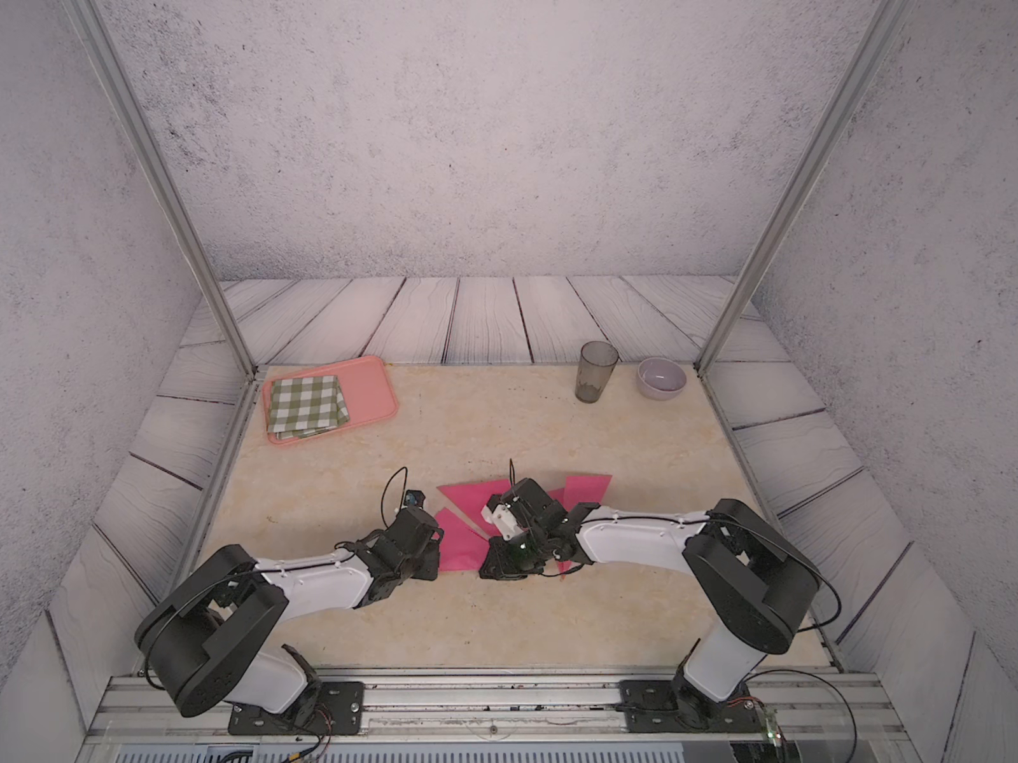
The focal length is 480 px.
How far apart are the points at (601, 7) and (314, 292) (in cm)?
75.1
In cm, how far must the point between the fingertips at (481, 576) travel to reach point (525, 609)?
9.4
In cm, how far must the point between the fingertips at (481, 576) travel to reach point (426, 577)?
11.3
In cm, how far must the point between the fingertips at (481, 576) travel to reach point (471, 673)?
15.5
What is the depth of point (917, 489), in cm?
70.4
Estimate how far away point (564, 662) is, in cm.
79.5
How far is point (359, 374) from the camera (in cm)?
122.7
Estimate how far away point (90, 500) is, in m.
0.72
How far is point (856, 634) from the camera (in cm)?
81.4
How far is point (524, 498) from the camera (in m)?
0.73
